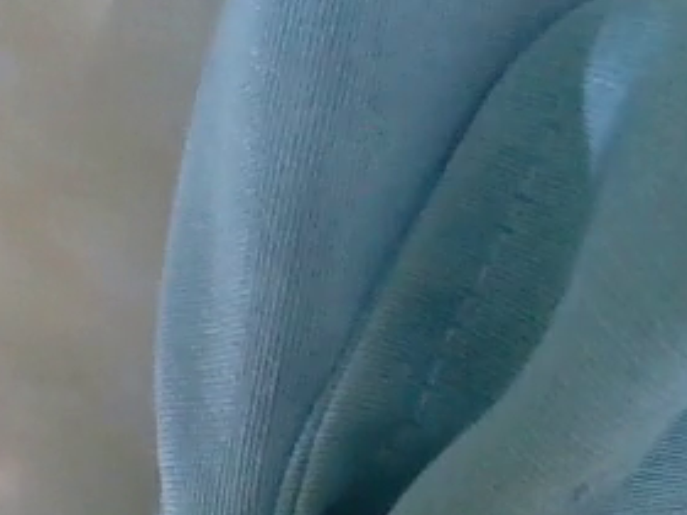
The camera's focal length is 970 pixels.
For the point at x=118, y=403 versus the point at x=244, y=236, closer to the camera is the point at x=244, y=236.
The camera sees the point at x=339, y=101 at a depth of 85 mm.
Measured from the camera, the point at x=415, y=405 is 87 mm away.
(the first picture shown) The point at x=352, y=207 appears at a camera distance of 86 mm.
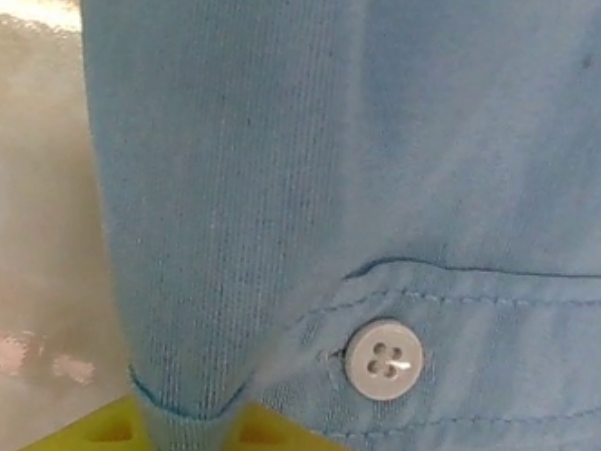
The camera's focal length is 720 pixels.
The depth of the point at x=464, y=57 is 194 mm.
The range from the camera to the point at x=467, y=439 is 219 mm.
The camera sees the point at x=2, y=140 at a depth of 175 mm.
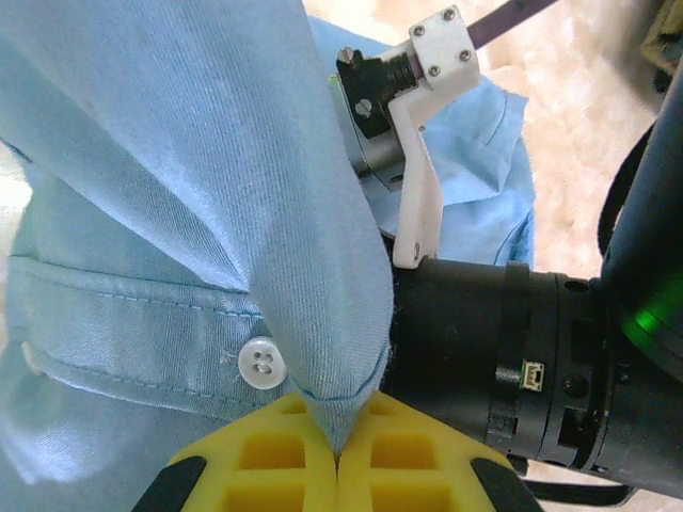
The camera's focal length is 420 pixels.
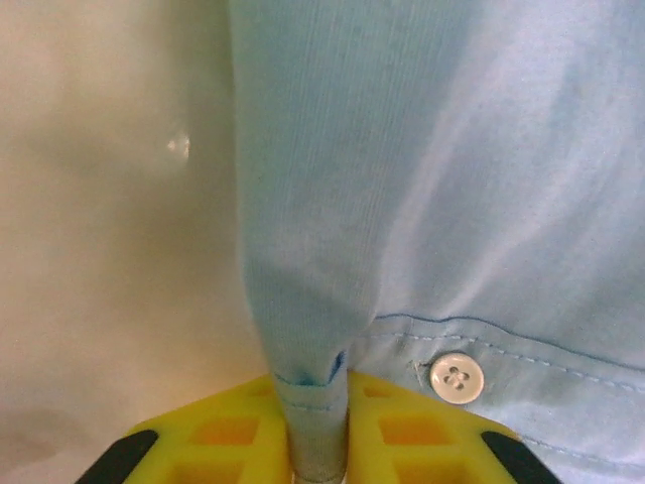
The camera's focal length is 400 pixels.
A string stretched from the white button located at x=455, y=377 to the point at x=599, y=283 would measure 39 mm.
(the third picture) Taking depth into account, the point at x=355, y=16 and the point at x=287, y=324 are 204 mm apart.
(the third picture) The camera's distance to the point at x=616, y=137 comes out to 338 mm.
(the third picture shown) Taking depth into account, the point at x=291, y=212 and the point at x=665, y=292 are 69 mm apart.
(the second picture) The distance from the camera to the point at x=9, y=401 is 196 mm.
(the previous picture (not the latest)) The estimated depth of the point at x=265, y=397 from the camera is 109 mm.
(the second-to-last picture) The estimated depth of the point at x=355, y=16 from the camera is 219 mm.
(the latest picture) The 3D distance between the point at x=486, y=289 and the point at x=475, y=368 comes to 19 mm.
